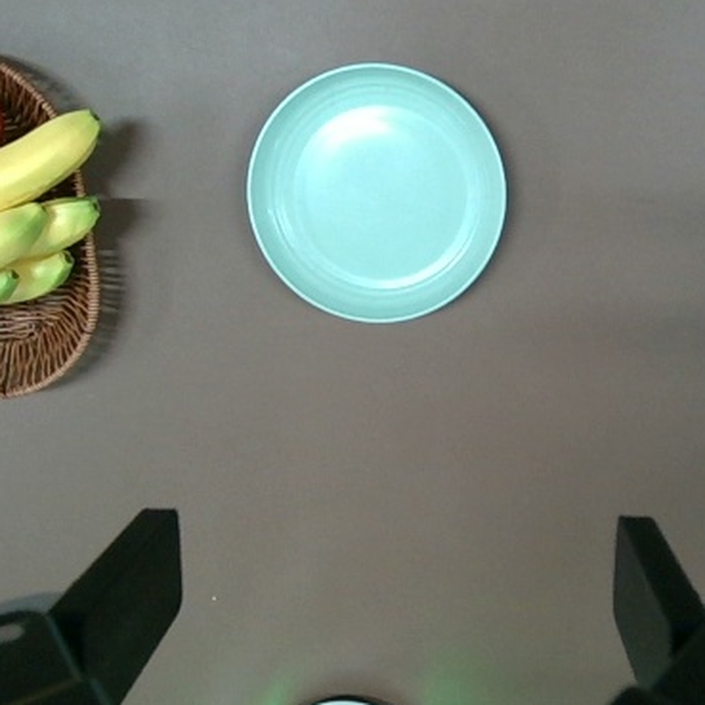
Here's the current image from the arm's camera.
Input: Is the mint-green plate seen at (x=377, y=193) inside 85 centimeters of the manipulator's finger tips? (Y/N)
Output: Y
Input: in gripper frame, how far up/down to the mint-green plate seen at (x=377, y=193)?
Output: 9.1 centimeters up
